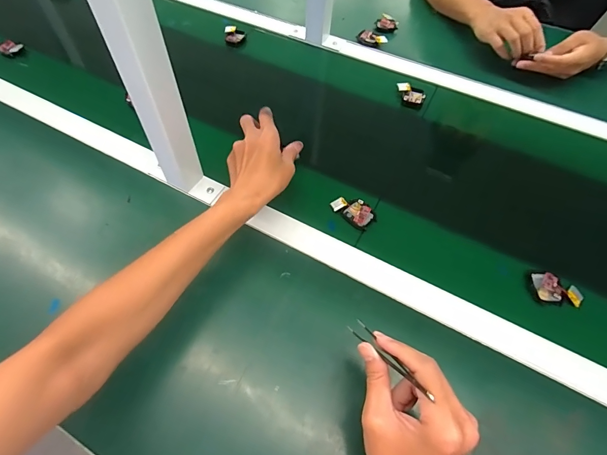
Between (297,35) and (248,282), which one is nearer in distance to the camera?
(248,282)

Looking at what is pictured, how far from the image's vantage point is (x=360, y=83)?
87.8 centimetres

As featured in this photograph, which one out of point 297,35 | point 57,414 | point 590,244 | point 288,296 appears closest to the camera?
point 57,414

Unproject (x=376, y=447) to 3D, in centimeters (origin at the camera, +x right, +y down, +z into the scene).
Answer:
(5.8, 17.6, 30.0)

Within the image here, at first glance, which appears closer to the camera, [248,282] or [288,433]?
[288,433]

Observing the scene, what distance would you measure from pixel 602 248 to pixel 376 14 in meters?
0.968

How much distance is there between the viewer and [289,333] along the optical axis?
424 mm

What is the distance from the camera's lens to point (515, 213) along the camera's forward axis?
4.397ft

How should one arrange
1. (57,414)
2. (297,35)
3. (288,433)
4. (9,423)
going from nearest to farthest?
(9,423)
(57,414)
(288,433)
(297,35)

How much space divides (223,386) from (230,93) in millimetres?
617

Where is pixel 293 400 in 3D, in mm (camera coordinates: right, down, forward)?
(-12, 183, 391)

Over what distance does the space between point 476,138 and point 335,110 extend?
0.553 metres

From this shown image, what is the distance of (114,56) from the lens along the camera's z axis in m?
0.344

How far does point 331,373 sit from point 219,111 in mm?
614

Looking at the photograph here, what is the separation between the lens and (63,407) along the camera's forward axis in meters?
0.283

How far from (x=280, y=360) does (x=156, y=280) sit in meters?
0.166

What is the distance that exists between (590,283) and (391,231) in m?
1.015

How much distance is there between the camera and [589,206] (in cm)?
114.9

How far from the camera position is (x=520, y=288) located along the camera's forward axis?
18.42 inches

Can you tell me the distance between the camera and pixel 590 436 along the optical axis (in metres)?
0.393

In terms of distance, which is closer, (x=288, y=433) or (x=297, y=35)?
(x=288, y=433)

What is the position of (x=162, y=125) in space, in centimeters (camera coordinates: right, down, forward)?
(-16.7, -12.1, 40.8)

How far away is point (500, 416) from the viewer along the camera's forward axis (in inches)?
15.28
